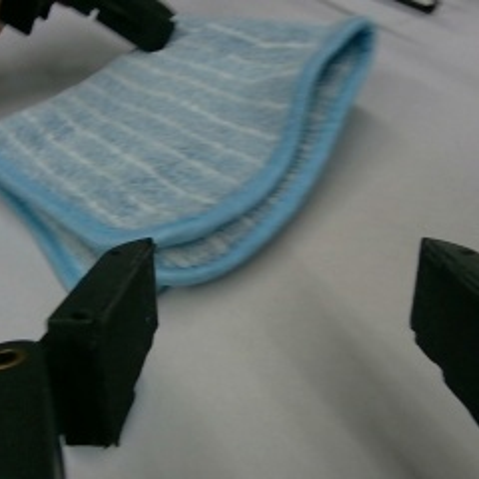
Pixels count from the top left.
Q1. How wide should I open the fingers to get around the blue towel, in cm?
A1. 16.6

